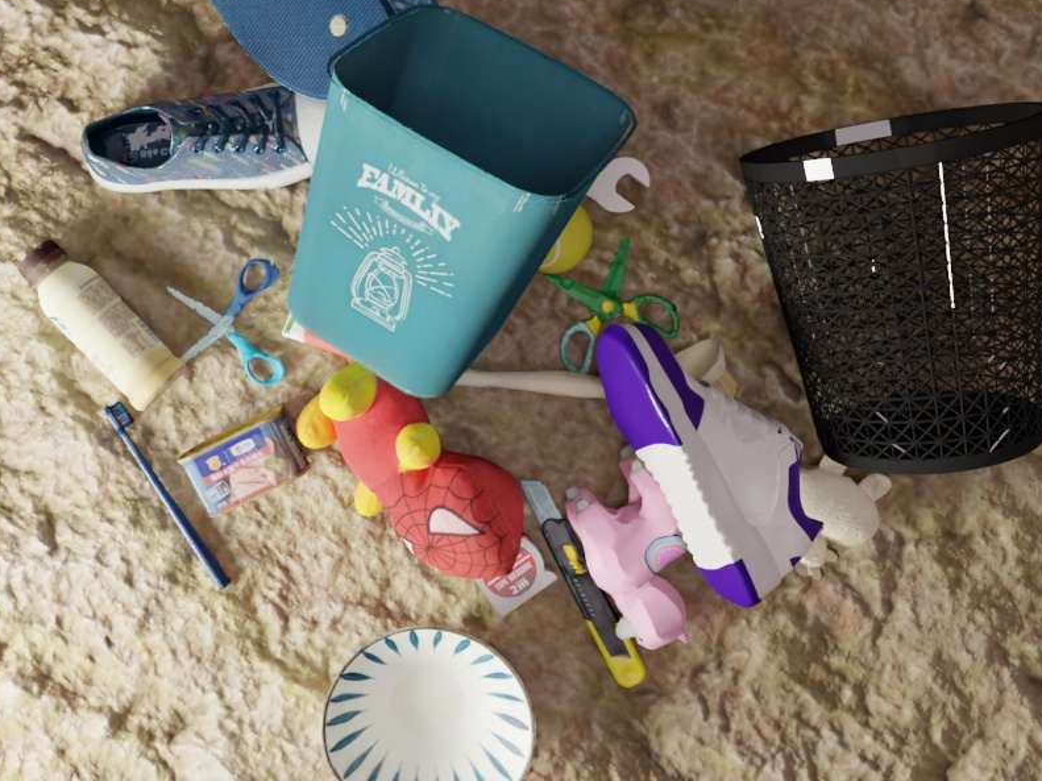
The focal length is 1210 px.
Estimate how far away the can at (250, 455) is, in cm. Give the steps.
Edges: (193, 487), (296, 436)
Actual span across the line of sight ~ 9.8 cm
Span in the image = sqrt((296 - 193)**2 + (487 - 436)**2) = 115 px
Distance from the camera = focal length * actual span / span in the image = 1210 * 9.8 / 115 = 103.1 cm
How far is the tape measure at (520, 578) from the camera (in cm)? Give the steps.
Edges: (485, 596), (543, 556)
Actual span across the line of sight ~ 6.1 cm
Span in the image = sqrt((543 - 485)**2 + (596 - 556)**2) = 70 px
Distance from the camera = focal length * actual span / span in the image = 1210 * 6.1 / 70 = 105.4 cm
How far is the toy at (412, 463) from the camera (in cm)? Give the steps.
Edges: (314, 396), (516, 559)
Actual span across the line of sight ~ 21.4 cm
Span in the image = sqrt((516 - 314)**2 + (559 - 396)**2) = 260 px
Distance from the camera = focal length * actual span / span in the image = 1210 * 21.4 / 260 = 99.6 cm
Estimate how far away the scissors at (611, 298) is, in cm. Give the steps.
Edges: (559, 355), (676, 307)
Actual span across the line of sight ~ 10.8 cm
Span in the image = sqrt((676 - 559)**2 + (355 - 307)**2) = 126 px
Distance from the camera = focal length * actual span / span in the image = 1210 * 10.8 / 126 = 103.7 cm
